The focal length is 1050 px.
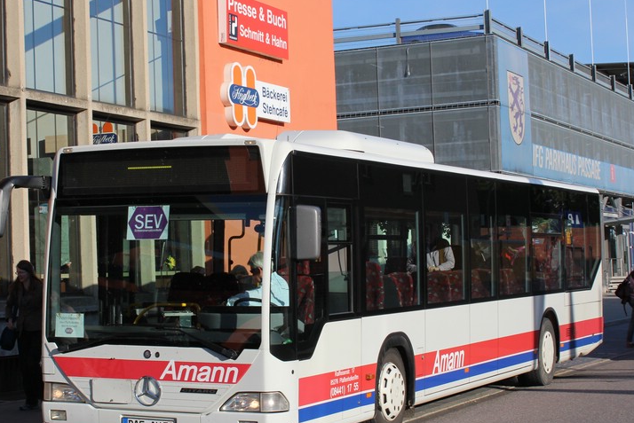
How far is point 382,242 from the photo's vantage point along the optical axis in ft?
35.5

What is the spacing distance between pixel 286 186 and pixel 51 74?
30.2ft

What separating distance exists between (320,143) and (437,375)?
295cm

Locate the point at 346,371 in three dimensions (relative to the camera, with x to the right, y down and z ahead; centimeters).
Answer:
(28, 151, 991)

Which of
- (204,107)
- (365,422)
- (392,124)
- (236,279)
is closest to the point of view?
(236,279)

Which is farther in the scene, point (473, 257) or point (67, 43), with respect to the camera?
point (67, 43)

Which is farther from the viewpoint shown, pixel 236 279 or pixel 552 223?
pixel 552 223

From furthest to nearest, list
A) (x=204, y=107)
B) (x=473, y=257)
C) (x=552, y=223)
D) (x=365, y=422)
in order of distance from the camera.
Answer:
(x=204, y=107) > (x=552, y=223) > (x=473, y=257) > (x=365, y=422)

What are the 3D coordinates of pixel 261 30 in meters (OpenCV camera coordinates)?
(-1.19, -3.89, 22.54)

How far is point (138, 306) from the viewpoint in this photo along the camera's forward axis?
9.33 meters

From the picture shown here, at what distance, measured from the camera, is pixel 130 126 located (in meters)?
19.1

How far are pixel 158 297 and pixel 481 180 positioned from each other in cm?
568

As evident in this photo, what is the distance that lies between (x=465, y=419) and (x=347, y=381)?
265 centimetres

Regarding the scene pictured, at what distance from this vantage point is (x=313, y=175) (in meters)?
9.64

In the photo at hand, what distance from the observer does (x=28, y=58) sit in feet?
54.6

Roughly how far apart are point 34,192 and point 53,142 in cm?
96

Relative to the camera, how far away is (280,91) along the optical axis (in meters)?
23.2

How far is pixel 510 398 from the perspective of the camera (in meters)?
14.2

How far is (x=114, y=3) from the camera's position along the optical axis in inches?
738

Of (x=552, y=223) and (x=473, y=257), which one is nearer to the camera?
(x=473, y=257)

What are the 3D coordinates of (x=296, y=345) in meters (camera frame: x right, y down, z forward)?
(-0.18, 1.16, 9.11)

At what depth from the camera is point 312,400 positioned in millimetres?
9307

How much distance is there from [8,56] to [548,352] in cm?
932
